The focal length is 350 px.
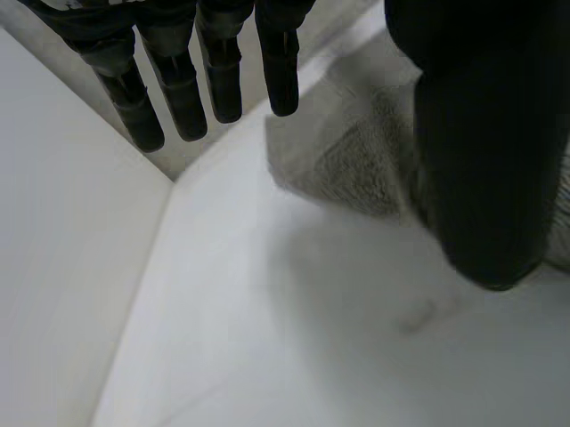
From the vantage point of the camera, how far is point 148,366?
0.27 m

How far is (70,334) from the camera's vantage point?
31.0 cm

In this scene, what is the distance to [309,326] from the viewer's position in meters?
0.18

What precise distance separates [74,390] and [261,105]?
50.4 cm

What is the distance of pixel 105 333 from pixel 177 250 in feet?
0.36

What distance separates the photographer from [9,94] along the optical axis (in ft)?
1.47

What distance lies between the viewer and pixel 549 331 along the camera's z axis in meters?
0.11

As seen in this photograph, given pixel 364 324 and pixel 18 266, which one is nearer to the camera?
pixel 364 324

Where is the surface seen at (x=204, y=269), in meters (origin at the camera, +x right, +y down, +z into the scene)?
(-0.072, 0.048, 0.311)

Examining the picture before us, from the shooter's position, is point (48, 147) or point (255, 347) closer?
point (255, 347)

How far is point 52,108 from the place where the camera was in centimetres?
50.8

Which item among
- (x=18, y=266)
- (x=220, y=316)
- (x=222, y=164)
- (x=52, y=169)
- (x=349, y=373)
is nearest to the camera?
(x=349, y=373)

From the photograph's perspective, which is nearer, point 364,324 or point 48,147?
point 364,324

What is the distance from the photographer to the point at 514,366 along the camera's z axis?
0.11 m

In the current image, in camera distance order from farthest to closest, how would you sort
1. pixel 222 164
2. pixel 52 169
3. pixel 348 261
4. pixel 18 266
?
pixel 222 164 → pixel 52 169 → pixel 18 266 → pixel 348 261

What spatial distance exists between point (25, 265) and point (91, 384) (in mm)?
125

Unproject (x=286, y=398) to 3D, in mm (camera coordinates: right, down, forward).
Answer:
(0, 84, 160)

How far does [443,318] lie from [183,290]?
23.4 cm

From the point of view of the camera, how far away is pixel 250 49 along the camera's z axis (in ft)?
1.97

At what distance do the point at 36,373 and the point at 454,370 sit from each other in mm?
299

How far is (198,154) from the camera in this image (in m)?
0.68

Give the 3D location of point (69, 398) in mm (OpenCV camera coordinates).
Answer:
(-171, 144, 275)

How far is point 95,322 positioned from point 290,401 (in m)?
0.26
